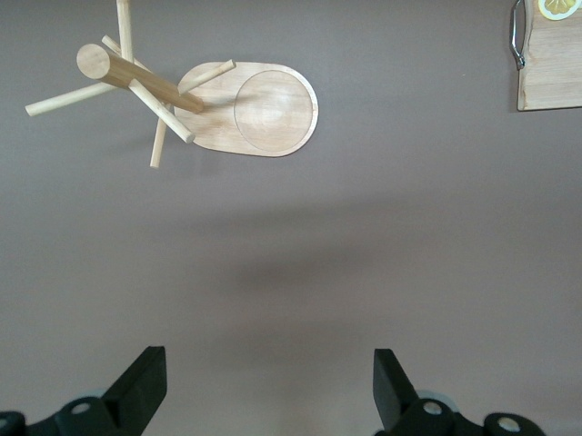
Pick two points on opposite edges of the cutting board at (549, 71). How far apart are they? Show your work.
Actual span ~ 12.2 cm
Endpoints: (549, 20), (549, 108)
Span in pixels = 108 - 20 = 88 px
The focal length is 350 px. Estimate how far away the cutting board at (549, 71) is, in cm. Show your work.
Depth = focal length * actual span / span in pixels = 350 * 12.2 / 88 = 48.5 cm
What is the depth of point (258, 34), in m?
0.523
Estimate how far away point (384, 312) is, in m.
0.617
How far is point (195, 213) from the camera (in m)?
0.579
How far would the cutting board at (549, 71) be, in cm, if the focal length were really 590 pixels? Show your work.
Depth = focal length * actual span / span in pixels = 590 * 12.2 / 88 = 81.8 cm
